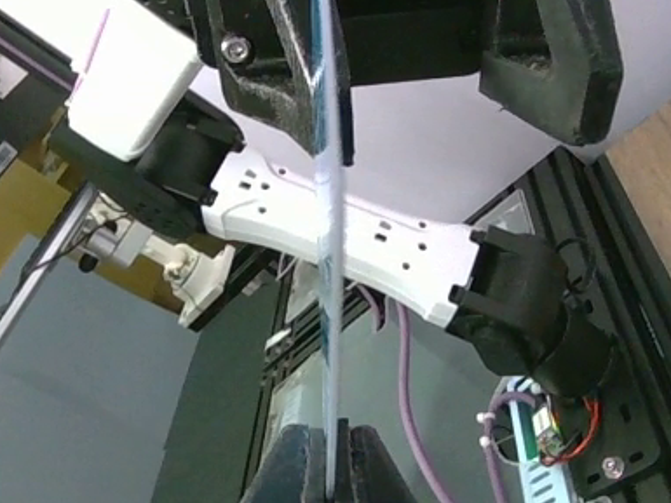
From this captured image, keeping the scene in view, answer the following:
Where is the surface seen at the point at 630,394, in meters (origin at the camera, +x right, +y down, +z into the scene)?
(0.211, 0.102, 0.495)

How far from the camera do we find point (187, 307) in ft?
5.00

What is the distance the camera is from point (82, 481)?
3.38 metres

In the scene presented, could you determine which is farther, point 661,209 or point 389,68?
point 661,209

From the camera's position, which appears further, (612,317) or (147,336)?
(147,336)

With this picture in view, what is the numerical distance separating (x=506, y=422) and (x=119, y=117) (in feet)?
1.32

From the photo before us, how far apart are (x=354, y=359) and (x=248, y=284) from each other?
61.2 cm

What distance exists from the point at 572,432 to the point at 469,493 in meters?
0.11

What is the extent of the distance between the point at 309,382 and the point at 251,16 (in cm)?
81.2

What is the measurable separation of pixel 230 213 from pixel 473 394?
307 millimetres

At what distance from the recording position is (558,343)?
493 mm

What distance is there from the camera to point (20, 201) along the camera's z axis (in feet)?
12.75

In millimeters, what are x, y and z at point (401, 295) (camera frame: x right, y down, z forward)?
(47, 31, 493)

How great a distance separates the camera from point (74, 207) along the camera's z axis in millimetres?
837

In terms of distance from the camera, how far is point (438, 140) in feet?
2.56

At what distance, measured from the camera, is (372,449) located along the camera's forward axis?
0.08m

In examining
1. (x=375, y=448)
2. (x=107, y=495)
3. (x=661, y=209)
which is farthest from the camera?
(x=107, y=495)

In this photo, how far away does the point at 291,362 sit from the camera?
102.7cm

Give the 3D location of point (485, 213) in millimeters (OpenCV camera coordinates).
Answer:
(179, -47, 819)

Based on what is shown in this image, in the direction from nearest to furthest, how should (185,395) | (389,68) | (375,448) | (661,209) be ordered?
(375,448)
(389,68)
(661,209)
(185,395)

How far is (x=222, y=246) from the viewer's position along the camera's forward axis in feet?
5.03

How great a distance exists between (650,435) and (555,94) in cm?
41.8
